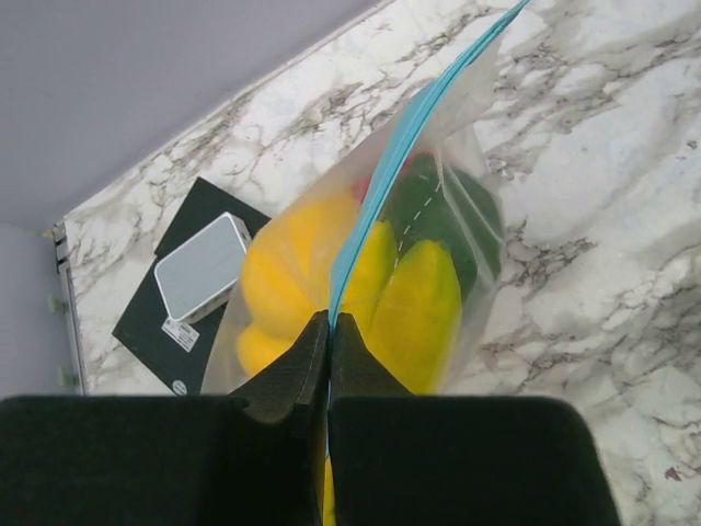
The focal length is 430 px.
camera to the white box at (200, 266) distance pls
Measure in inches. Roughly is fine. 16 in
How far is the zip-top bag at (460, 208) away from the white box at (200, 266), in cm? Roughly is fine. 31 cm
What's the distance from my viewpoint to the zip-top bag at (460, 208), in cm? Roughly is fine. 17 cm
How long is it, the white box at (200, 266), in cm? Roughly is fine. 11 cm
